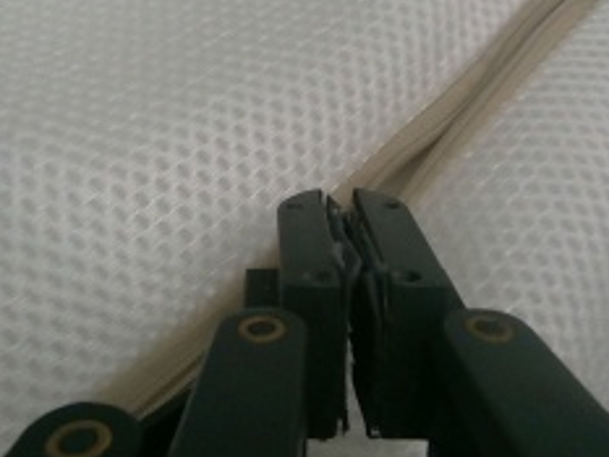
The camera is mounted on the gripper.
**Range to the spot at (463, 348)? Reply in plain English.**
The distance from the camera to the spot at (463, 348) is 6.5 cm.

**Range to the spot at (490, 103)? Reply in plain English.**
The distance from the camera to the spot at (490, 103) is 13.4 cm.

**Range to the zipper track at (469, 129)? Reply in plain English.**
The distance from the camera to the zipper track at (469, 129) is 13.0 cm.

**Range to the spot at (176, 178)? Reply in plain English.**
The distance from the camera to the spot at (176, 178) is 9.9 cm.

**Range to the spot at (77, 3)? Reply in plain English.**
The distance from the camera to the spot at (77, 3) is 12.2 cm.

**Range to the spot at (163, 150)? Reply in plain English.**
The distance from the camera to the spot at (163, 150) is 11.0 cm.

